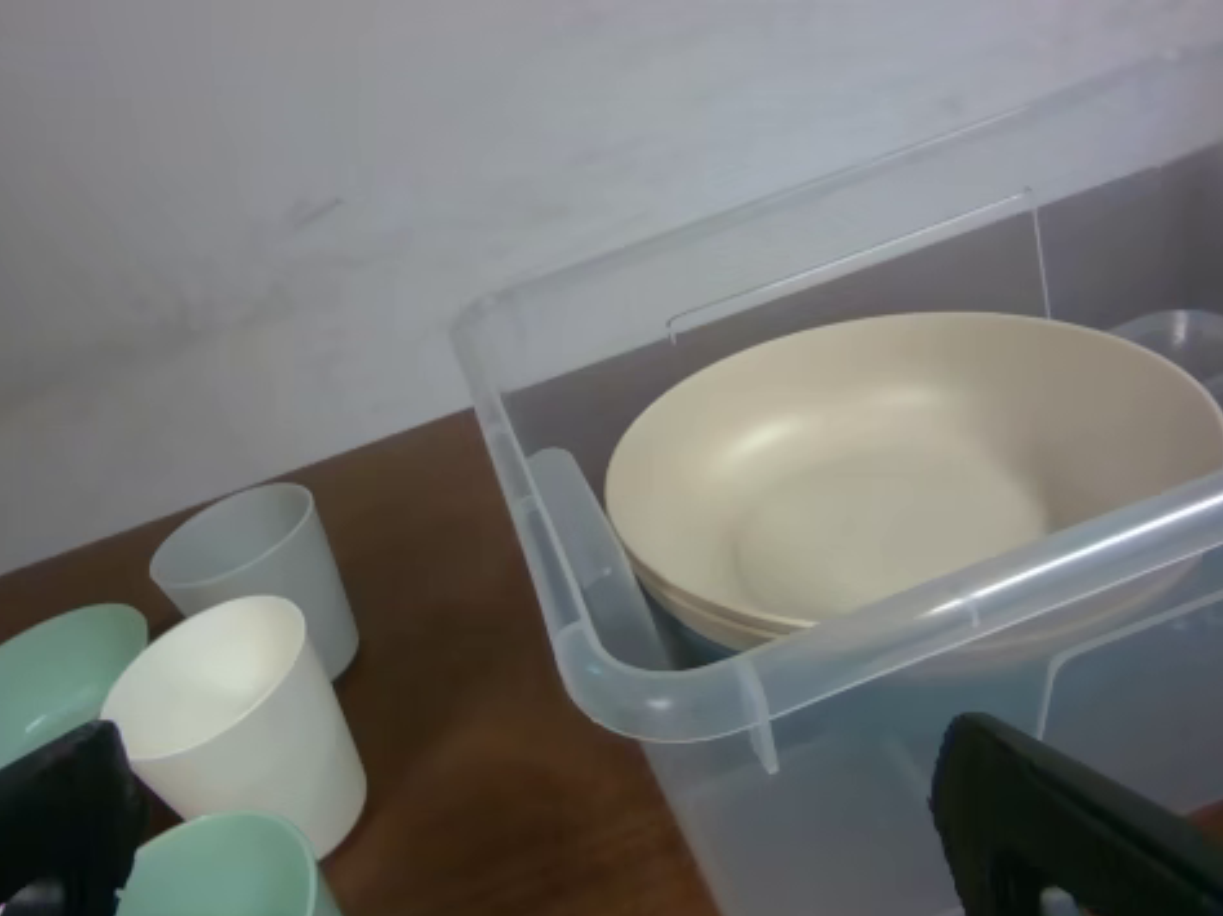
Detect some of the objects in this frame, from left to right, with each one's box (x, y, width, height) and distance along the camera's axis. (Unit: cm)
1. white cup: [101, 596, 265, 261], 32.2 cm
2. white cup: [150, 483, 209, 196], 39.3 cm
3. beige bowl: [635, 560, 562, 119], 16.7 cm

